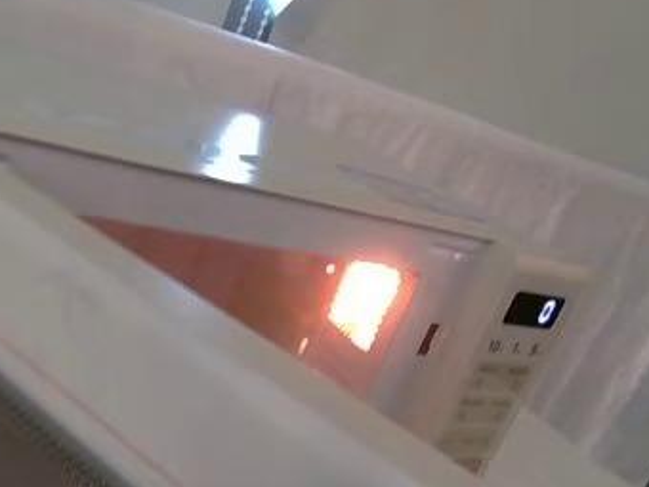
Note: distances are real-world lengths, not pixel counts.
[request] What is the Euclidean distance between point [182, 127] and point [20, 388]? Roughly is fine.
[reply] Estimated: 26 cm.
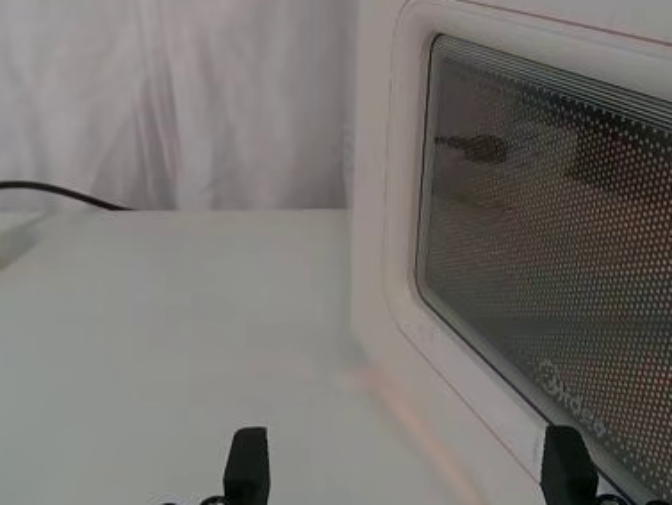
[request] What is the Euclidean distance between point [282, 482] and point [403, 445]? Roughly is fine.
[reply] Estimated: 6 cm.
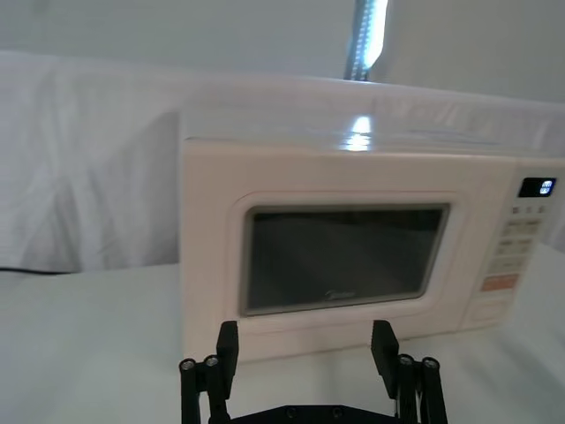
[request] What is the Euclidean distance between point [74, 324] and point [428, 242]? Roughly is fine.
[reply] Estimated: 44 cm.
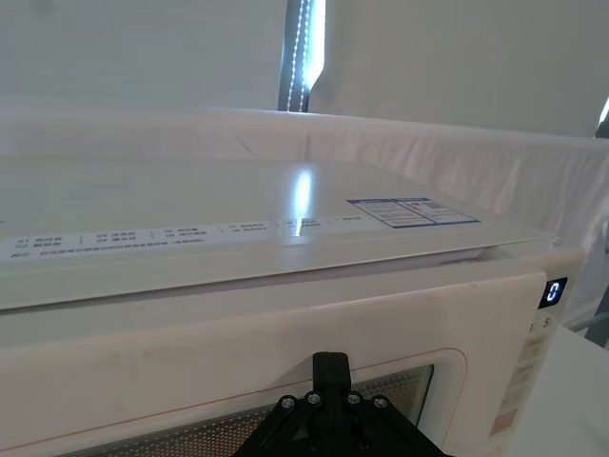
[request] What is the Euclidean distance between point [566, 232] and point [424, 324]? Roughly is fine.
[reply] Estimated: 102 cm.
